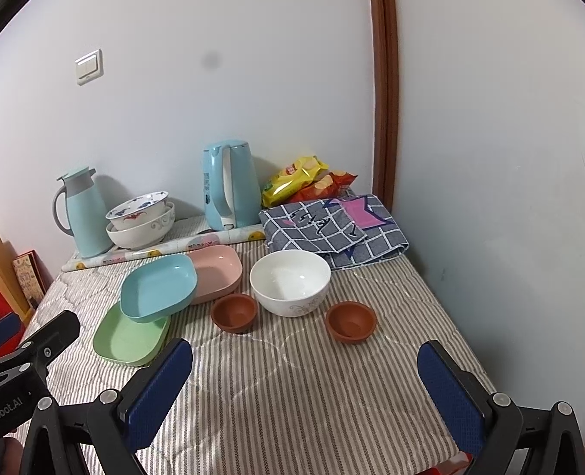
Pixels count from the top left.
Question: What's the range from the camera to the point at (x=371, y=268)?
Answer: 48.7 centimetres

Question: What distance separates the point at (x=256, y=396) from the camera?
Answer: 28.3 centimetres

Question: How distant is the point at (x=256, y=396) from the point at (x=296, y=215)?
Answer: 36.9 centimetres

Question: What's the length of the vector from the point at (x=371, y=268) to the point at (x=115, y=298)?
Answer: 52.5 centimetres

